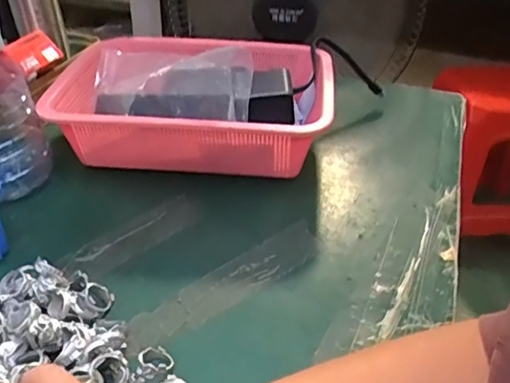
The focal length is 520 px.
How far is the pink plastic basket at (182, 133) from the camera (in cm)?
60.4
